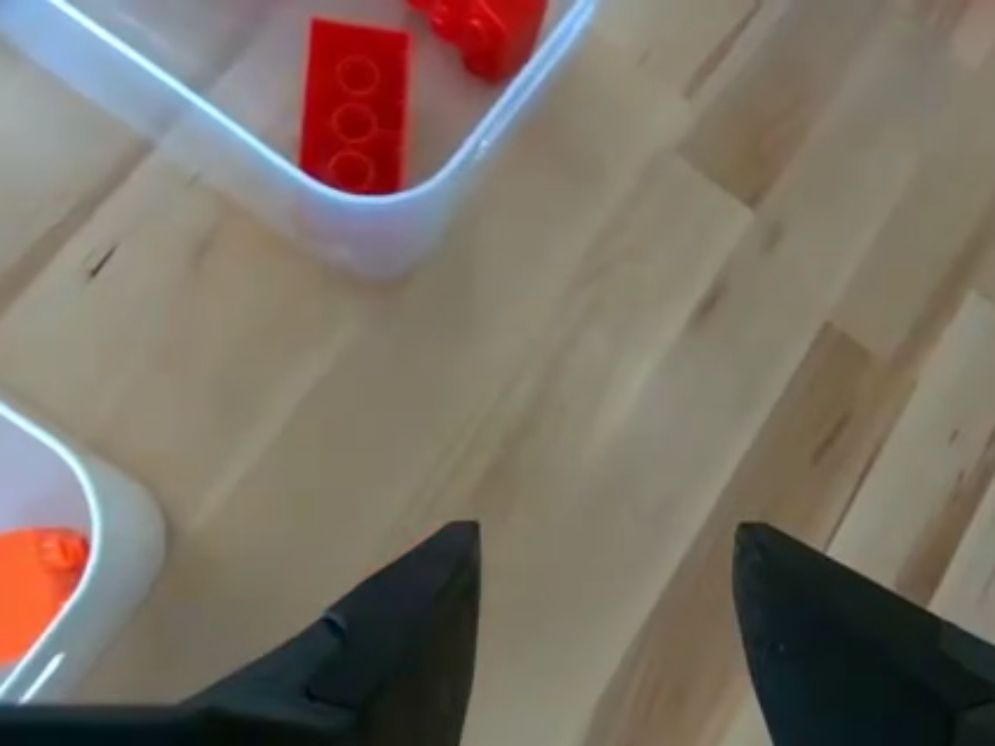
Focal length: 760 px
alignment offset from the tool axis to the translucent white bin located at (219, 57):
left by 12.0 cm, then up by 8.6 cm
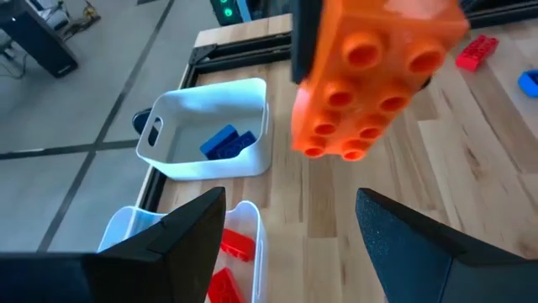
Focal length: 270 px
alignment offset from the tool axis to the translucent white bin located at (131, 220):
left by 18.8 cm, then down by 14.1 cm
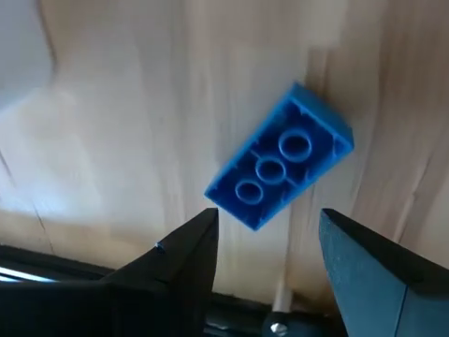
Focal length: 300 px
alignment offset from the tool axis to the blue block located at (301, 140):
right by 1.2 cm, then up by 2.5 cm
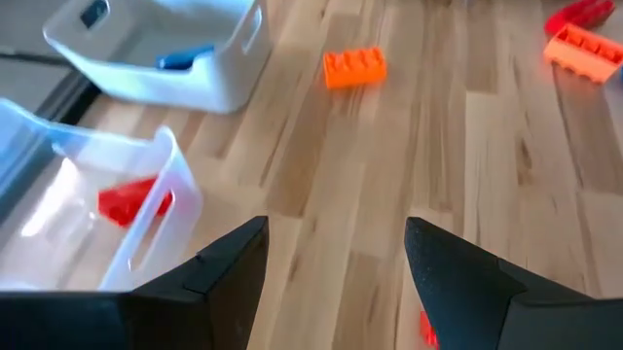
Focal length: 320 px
alignment offset from the tool axis to the orange block located at (355, 67):
right by 3.2 cm, then up by 5.1 cm
